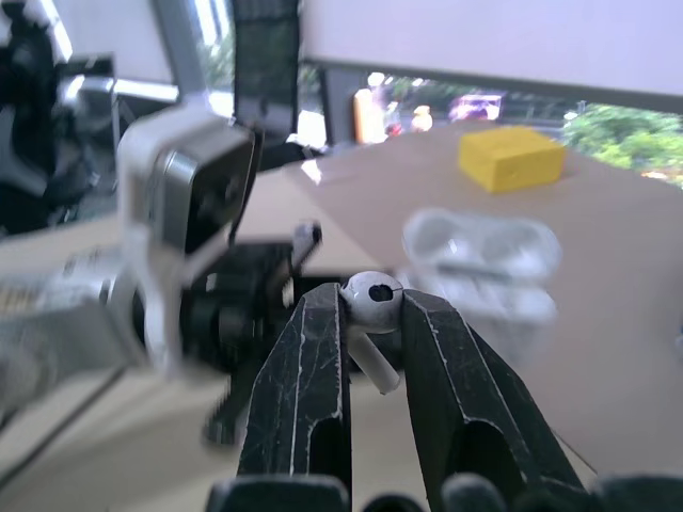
[request] Which is farther from the spot the photo was taken from, point (380, 367) or point (194, 273)?
[reply] point (194, 273)
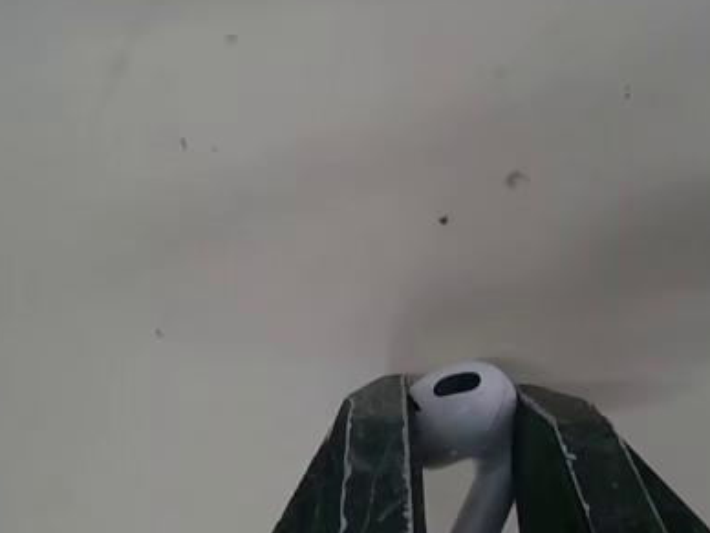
[request] Which is farther from the spot the photo was taken from, point (258, 90) or point (370, 411)?
[reply] point (258, 90)
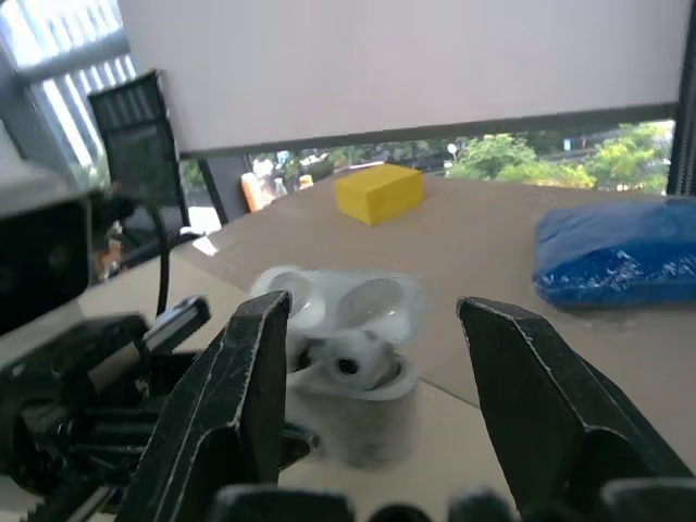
[request] Which is farther from the spot the photo was taken from, point (42, 176) or point (138, 383)?
[reply] point (138, 383)
